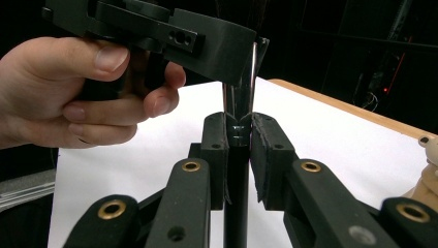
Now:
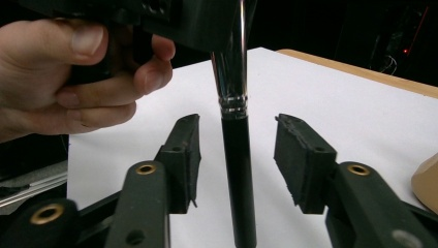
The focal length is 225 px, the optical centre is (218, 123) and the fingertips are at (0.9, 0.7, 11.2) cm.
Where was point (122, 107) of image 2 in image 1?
[124, 128]
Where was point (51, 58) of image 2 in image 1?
[71, 70]
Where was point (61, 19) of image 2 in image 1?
[89, 39]
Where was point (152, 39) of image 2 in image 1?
[166, 68]
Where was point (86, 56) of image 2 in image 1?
[106, 72]
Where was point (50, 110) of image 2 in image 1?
[52, 122]
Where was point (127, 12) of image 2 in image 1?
[153, 41]
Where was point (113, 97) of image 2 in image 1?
[118, 117]
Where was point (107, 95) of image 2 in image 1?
[114, 114]
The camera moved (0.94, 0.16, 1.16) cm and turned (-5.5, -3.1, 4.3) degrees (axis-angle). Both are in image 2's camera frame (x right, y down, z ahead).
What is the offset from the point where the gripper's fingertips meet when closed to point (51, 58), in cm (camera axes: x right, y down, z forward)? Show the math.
Match in image 1: (71, 70)
Lens distortion: small
Without the rotation = (71, 70) rotated by (5.5, 3.1, -4.3) degrees = (80, 60)
Parallax in x = 80 − 51 = 29 px
Pixels from centre = 80 − 218 = -138 px
Depth = (focal length × move right − pixels from centre × move ahead) / parallax = (225 × 0.94 − (-138) × 1.16) / 29 = (211.5 − (-160.08)) / 29 = 371.58 / 29 = 12.8 cm
Right of the camera = (x − centre x) × depth / focal length = (51 − 218) × 12.8 / 225 = -9.5 cm
Down from the camera = (y − centre y) × depth / focal length = (58 − 123) × 12.8 / 225 = -3.7 cm
Offset = (right, down, depth) − fingertips = (-9.5, -3.7, 12.8) − (0.9, 0.7, 11.2) = (-10.4, -4.4, 1.6) cm
Between the fingers? no
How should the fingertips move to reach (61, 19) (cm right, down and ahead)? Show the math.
Match in image 1: (89, 39)
Lens distortion: small
Without the rotation = (89, 39) rotated by (5.5, 3.1, -4.3) degrees = (93, 26)
Parallax in x = 93 − 61 = 32 px
Pixels from centre = 93 − 218 = -125 px
Depth = (focal length × move right − pixels from centre × move ahead) / parallax = (225 × 0.94 − (-125) × 1.16) / 32 = (211.5 − (-145)) / 32 = 356.5 / 32 = 11.1 cm
Right of the camera = (x − centre x) × depth / focal length = (61 − 218) × 11.1 / 225 = -7.7 cm
Down from the camera = (y − centre y) × depth / focal length = (19 − 123) × 11.1 / 225 = -5.1 cm
Offset = (right, down, depth) − fingertips = (-7.7, -5.1, 11.1) − (0.9, 0.7, 11.2) = (-8.6, -5.8, -0.1) cm
Between the fingers? no
